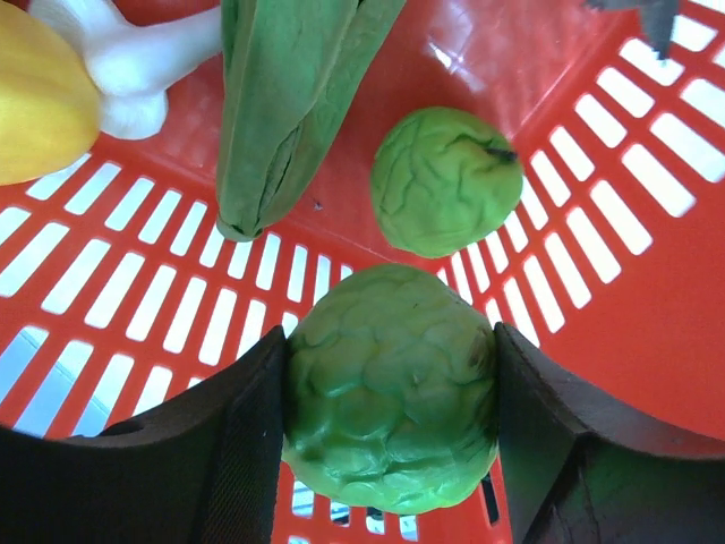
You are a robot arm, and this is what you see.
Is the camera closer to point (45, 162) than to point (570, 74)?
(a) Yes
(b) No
a
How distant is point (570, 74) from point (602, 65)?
15 millimeters
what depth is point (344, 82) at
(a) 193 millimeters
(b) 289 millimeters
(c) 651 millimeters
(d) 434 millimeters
a
